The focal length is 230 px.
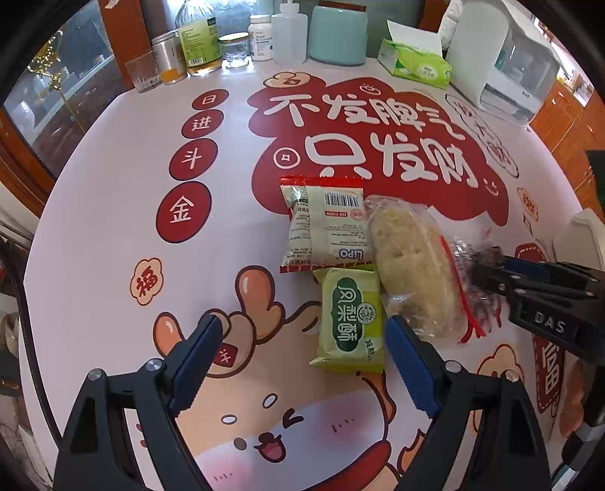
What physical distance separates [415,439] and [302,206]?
19.1cm

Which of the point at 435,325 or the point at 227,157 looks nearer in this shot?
the point at 435,325

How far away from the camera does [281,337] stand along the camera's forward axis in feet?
0.470

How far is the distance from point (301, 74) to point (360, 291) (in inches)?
13.64

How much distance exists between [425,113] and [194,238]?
34.1 cm

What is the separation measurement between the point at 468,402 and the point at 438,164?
0.242m

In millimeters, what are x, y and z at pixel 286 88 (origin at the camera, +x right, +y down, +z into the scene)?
(-21, -234, 264)

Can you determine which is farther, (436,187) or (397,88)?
(397,88)

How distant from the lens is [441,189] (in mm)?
198

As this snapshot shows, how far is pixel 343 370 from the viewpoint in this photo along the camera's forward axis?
132 millimetres

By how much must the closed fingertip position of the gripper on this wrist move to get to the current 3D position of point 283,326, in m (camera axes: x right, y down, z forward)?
(-0.011, 0.011, 0.015)

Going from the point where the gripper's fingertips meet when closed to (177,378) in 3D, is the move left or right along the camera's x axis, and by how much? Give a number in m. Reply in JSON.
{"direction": "left", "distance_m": 0.044}

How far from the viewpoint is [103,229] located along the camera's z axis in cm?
17.2

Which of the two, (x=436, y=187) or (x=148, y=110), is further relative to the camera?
(x=148, y=110)

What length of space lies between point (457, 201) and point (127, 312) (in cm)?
31.6

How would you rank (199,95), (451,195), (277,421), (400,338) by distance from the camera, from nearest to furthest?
1. (400,338)
2. (277,421)
3. (451,195)
4. (199,95)

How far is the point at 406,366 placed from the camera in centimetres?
8.6

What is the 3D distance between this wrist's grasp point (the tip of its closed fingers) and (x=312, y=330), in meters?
0.021

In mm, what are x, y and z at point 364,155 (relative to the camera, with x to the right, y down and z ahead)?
(63, -100, 209)

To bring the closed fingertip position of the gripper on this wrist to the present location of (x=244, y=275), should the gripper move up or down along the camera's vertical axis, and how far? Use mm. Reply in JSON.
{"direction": "up", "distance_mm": 21}

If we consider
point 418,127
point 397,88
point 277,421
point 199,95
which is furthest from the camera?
point 397,88

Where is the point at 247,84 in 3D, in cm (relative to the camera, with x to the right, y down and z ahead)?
(-8.0, -25.8, 27.2)

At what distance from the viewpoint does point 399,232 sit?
0.423 ft

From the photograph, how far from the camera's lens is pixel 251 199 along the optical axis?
184 mm

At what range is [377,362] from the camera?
0.125 m

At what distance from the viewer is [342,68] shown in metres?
0.307

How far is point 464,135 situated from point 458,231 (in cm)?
19.9
